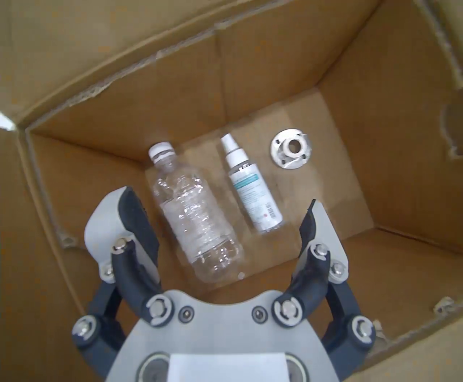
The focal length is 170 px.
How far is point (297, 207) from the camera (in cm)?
27.6
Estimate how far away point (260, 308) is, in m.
0.060
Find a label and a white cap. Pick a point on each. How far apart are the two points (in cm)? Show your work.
Label: pixel (250, 174), depth ≈ 25.0 cm
White cap: pixel (237, 155), depth ≈ 25.4 cm
Difference in the image plane ≈ 3.4 cm
Depth difference = 25.4 - 25.0 = 0.4 cm
Straight-line distance = sqrt(difference in the image plane^2 + depth difference^2) = sqrt(3.4^2 + 0.4^2) = 3.4 cm
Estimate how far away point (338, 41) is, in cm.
18.5
